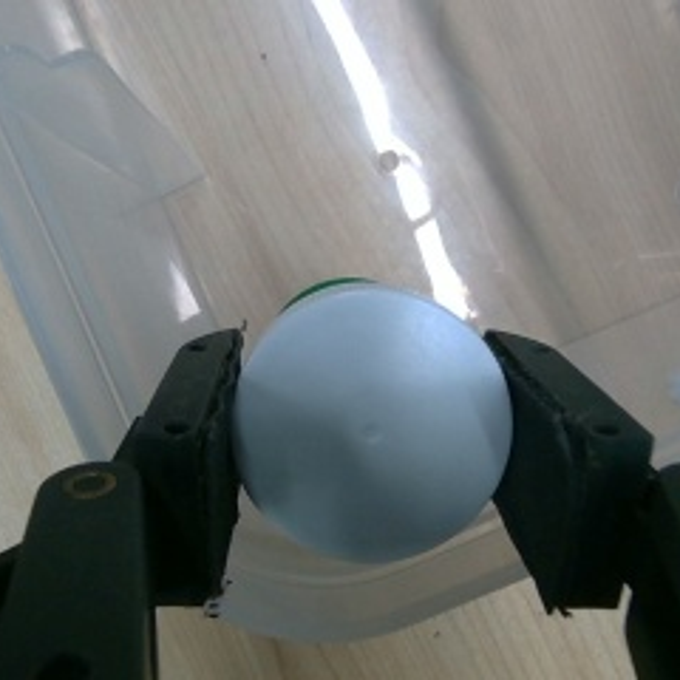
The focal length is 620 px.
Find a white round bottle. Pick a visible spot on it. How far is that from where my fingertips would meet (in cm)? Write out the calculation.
Where the fingertips would meet: pixel (356, 375), depth ≈ 11.2 cm
White round bottle: pixel (366, 417), depth ≈ 8.3 cm
Forward = object depth - fingertip depth = 8.3 - 11.2 = -2.9 cm
Right of the fingertips ≈ -0.1 cm
Down from the fingertips ≈ 0.4 cm
Total distance = sqrt(forward^2 + right^2 + down^2) = sqrt((-2.9)^2 + (-0.1)^2 + 0.4^2) = 2.9 cm
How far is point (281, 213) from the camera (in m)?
0.19
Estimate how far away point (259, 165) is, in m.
0.19
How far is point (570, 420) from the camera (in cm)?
7.4
